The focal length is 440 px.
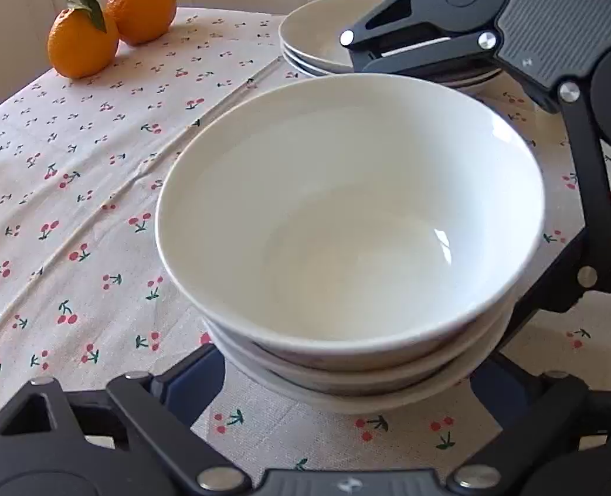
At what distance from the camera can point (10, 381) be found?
0.599ft

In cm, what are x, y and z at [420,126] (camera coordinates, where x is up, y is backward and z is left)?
(4.2, -14.3, -3.9)

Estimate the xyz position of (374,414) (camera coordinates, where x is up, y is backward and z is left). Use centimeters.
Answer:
(-6.6, -16.4, -2.7)

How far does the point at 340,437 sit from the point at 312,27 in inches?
12.51

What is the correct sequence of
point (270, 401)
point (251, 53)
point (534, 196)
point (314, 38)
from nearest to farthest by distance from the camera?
point (534, 196) → point (270, 401) → point (314, 38) → point (251, 53)

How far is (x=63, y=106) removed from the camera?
360mm

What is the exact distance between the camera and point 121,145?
0.30 meters

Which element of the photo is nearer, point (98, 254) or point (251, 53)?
point (98, 254)

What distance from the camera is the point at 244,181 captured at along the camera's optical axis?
0.487 ft

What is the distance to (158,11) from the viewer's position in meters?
0.41

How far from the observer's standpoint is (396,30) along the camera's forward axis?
171mm

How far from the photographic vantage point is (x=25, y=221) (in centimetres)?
26.0

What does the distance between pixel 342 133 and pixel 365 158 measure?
0.47 inches

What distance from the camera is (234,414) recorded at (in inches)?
6.66

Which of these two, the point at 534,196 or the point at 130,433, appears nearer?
the point at 130,433

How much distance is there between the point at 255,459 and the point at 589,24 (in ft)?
0.67

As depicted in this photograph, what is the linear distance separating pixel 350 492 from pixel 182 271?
74mm

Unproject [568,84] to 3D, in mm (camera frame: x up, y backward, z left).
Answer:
(56, -121, -88)

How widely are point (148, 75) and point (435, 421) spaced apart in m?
0.38

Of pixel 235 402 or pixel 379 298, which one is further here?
pixel 235 402

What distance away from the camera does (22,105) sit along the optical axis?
1.236ft

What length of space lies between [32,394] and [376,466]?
4.86 inches

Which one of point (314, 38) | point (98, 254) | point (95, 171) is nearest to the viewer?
point (98, 254)
